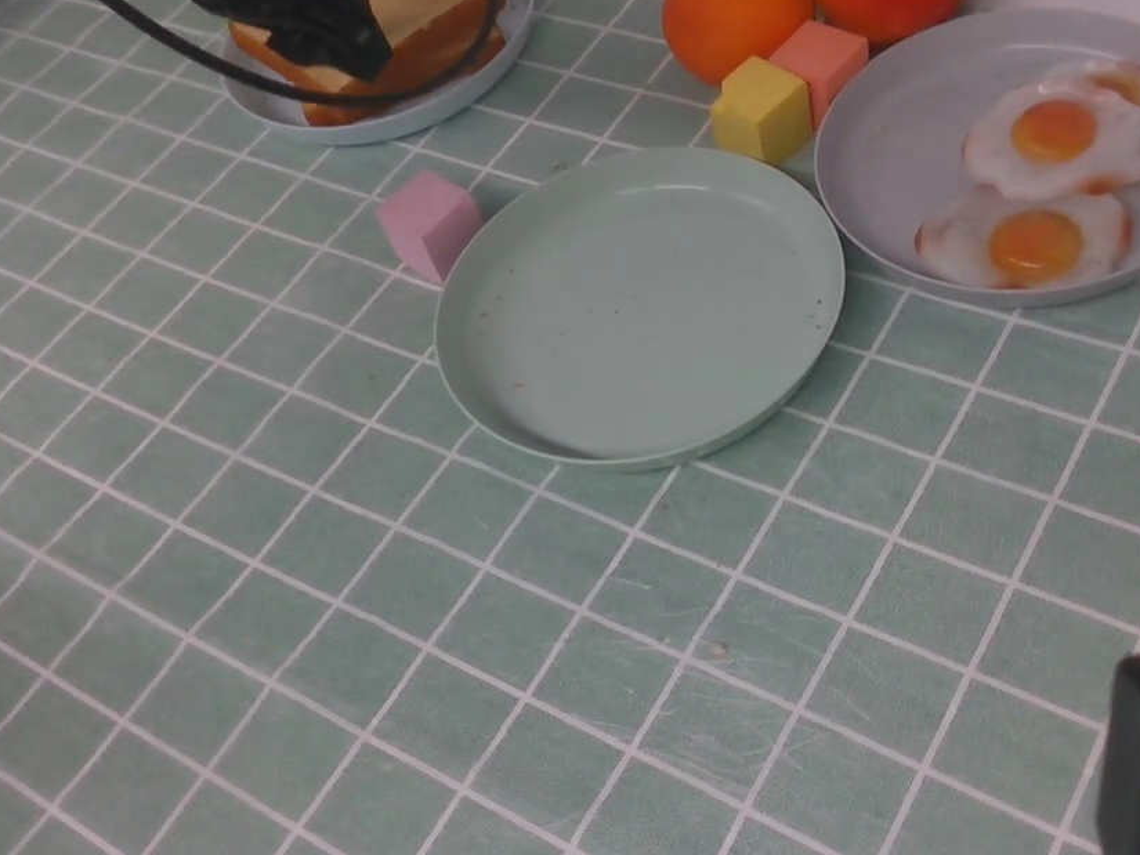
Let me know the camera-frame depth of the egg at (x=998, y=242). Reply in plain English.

Looking through the camera, the egg at (x=998, y=242) is about 56.4 cm away.

